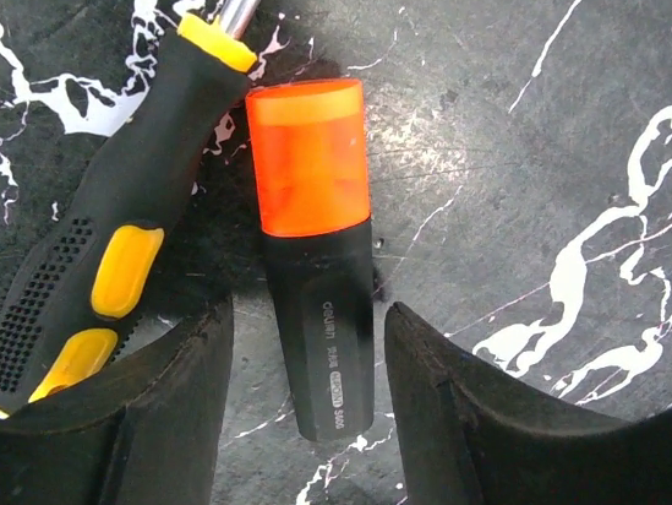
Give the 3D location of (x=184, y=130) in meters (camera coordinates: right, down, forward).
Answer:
(-0.032, -0.025, 0.108)

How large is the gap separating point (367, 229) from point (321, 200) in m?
0.017

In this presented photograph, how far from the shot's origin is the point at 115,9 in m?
0.112

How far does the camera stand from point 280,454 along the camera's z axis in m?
0.178

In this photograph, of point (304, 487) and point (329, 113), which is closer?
point (329, 113)

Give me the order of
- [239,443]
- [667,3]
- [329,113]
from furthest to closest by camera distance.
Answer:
[239,443] > [667,3] > [329,113]

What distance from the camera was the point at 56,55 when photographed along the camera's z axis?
114 millimetres

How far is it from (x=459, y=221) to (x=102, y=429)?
11.2 centimetres

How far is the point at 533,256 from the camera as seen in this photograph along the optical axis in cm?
15.9

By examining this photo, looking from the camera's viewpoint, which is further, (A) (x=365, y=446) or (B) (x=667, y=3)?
(A) (x=365, y=446)

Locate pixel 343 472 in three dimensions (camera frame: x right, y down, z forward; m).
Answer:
(0.003, 0.078, 0.187)

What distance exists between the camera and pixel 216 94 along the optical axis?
0.108 meters

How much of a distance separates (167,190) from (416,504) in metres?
0.081

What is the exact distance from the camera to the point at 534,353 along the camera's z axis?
0.578 ft

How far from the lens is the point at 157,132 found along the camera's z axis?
0.107m

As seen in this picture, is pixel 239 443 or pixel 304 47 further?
pixel 239 443

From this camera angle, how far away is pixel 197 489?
105 mm

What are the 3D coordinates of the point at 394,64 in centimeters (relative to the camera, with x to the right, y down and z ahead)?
(1.4, -4.5, 12.7)

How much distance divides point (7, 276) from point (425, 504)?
116 millimetres

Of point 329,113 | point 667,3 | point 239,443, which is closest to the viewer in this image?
point 329,113

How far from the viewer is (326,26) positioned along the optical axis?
121 mm

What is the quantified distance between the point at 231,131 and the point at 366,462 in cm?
12.4

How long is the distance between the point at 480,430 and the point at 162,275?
0.101 metres
